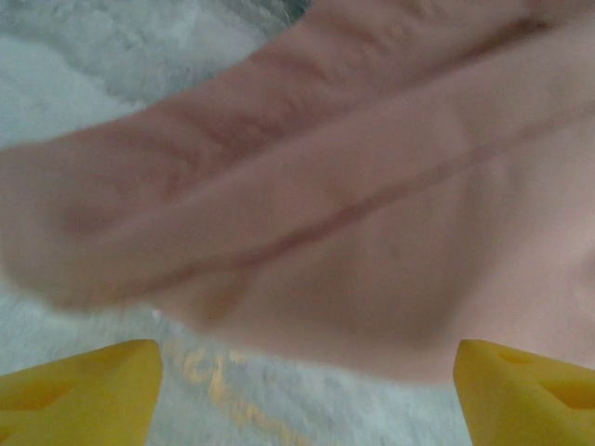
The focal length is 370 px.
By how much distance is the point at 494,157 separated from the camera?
0.11 meters

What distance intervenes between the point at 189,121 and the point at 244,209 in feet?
0.09

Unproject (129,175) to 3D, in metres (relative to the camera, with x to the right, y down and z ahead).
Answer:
(-0.046, -0.013, 0.097)

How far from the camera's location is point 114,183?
0.319ft

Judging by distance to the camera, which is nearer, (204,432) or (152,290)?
(152,290)

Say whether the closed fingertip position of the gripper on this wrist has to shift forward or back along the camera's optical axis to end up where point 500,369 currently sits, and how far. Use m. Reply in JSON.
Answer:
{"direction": "back", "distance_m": 0.020}

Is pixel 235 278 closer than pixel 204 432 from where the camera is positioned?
Yes

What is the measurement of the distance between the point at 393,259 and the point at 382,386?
0.177ft

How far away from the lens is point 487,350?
81 mm

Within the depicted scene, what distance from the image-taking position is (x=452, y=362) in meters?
0.13

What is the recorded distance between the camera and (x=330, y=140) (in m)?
0.10

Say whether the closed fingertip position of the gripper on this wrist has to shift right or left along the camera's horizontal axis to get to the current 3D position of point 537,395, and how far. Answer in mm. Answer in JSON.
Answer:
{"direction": "right", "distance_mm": 40}

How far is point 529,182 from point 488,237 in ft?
0.07

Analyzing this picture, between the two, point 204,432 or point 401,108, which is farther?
point 204,432

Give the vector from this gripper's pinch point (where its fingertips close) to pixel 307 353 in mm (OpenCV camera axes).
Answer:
(0, 8, 29)

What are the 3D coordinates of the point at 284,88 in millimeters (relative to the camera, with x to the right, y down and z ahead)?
(-5, -37, 99)

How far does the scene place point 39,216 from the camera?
3.74 inches

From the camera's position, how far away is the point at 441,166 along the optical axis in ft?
0.37

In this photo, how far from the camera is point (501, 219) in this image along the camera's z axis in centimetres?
11.7

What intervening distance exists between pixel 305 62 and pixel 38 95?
0.221ft

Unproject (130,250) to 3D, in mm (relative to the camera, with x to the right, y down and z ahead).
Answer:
(-47, 7, 99)

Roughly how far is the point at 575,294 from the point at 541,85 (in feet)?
0.26

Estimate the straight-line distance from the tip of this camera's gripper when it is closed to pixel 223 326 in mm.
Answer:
32

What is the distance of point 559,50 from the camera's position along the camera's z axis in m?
0.11

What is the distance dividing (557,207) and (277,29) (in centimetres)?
10.5
